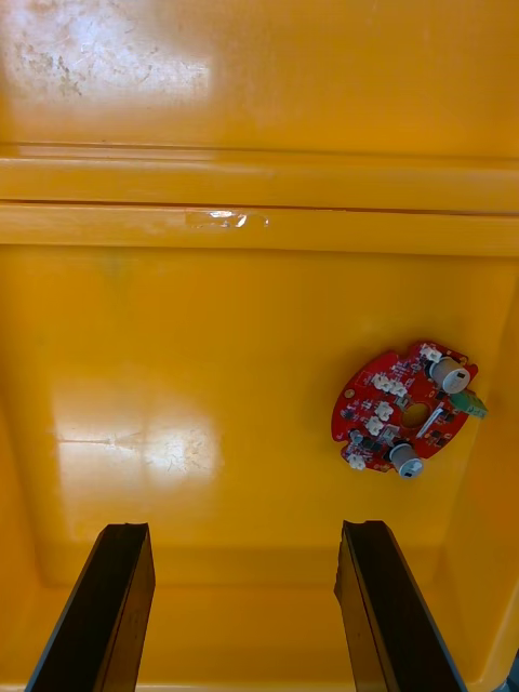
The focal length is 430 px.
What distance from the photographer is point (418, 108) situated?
0.660ft

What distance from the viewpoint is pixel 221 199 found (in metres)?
0.15

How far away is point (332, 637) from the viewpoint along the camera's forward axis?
0.30m

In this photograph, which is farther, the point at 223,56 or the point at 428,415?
the point at 428,415

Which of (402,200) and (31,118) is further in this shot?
(31,118)

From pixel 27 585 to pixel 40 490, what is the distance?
78mm

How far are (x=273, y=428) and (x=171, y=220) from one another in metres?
0.16

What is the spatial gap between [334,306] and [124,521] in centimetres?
20.9

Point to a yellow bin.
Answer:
(216, 325)

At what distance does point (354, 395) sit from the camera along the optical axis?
244 millimetres

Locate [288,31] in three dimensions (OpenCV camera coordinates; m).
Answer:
(0.018, -0.136, 0.189)

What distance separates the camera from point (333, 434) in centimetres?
25.4

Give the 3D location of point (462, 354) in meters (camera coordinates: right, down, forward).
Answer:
(0.127, 0.011, 0.251)

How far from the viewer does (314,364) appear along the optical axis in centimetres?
25.2

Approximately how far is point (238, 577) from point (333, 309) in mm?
222

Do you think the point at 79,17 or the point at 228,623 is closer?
the point at 79,17

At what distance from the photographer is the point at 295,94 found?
19.8 centimetres

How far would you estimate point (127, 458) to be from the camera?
0.28 m
